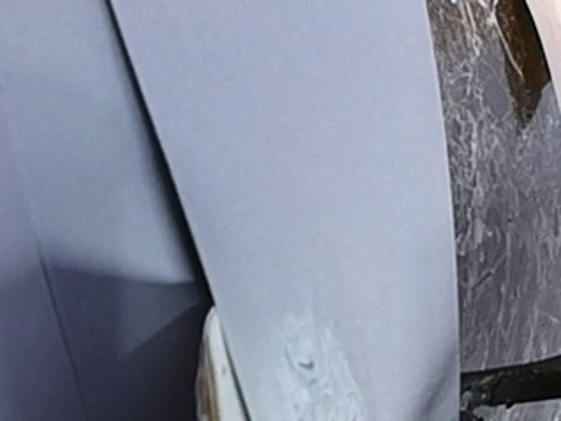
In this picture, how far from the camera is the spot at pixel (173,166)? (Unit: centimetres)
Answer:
around 9.1 cm
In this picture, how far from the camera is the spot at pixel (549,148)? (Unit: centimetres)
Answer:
around 30.0 cm
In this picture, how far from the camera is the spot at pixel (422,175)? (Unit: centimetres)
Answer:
around 16.1 cm
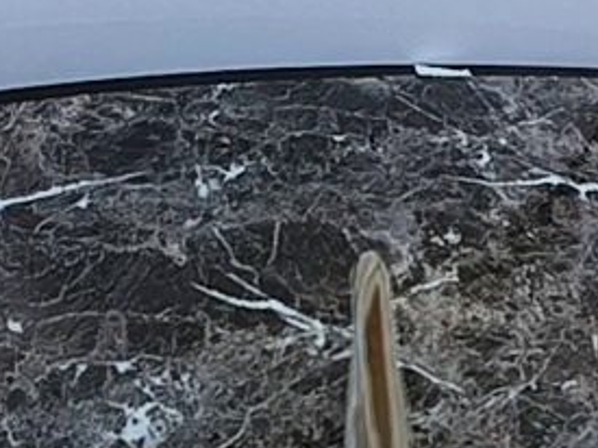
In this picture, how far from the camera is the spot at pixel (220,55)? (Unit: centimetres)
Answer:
around 56.6 cm
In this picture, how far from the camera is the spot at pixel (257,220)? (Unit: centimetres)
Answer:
around 47.0 cm
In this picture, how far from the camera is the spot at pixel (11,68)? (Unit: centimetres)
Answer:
around 48.5 cm
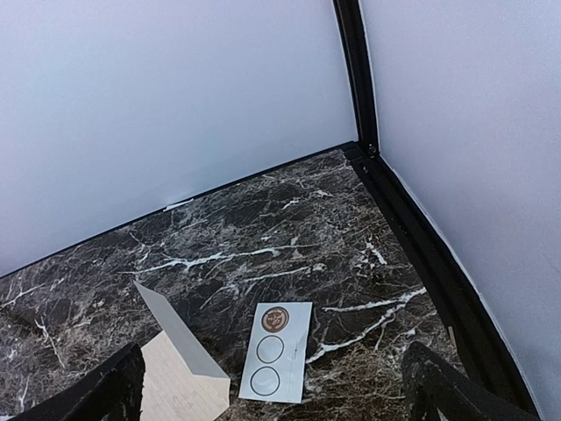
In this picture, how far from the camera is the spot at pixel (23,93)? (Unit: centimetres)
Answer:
around 35.9 cm
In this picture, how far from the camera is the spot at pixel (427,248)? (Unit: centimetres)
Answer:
around 33.1 cm
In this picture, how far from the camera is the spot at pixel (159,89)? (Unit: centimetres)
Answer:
around 42.1 cm
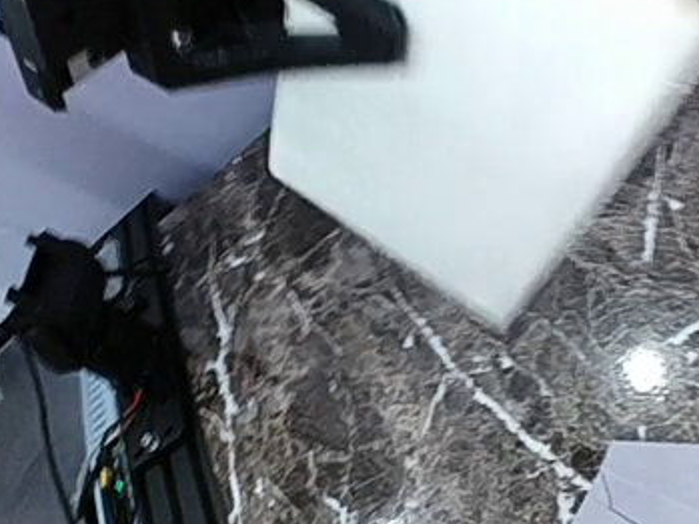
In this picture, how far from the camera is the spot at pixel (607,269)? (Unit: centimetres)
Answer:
around 38.5 cm
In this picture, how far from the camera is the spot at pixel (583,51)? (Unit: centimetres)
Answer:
around 12.5 cm
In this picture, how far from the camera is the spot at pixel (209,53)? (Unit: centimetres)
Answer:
around 18.0 cm
